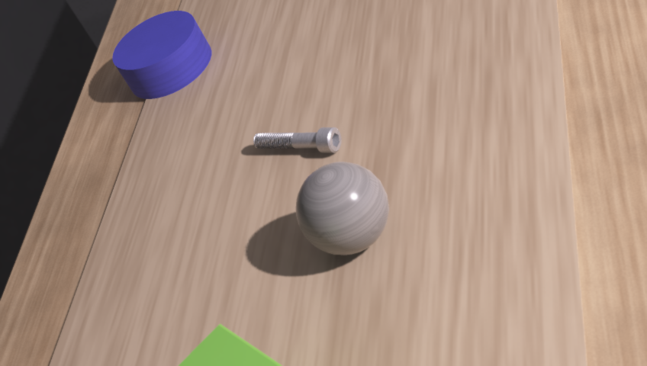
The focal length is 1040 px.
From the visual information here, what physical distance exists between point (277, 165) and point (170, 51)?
0.119 meters

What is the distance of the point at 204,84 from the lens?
600mm

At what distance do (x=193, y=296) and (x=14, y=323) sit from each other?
102 mm

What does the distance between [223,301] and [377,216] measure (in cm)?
8.3

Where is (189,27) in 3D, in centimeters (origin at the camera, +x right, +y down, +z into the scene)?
(-7.8, -9.0, 60.7)

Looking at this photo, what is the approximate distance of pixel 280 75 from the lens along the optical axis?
0.577 metres

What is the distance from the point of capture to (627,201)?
418 mm

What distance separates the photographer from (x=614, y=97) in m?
0.464

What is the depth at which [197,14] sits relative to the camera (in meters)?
0.663

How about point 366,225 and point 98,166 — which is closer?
point 366,225

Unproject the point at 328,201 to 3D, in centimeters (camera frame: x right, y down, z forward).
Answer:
(0.2, 0.8, 42.8)

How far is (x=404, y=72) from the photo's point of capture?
1.752 ft

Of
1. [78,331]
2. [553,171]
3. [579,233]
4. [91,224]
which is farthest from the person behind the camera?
[91,224]

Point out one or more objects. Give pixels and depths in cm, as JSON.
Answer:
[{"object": "ball", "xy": [342, 208], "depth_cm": 42.7}]

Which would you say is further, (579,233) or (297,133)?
(297,133)

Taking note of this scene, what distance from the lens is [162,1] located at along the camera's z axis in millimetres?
699

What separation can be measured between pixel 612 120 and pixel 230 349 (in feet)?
0.648

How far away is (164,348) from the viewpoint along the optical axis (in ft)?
1.499
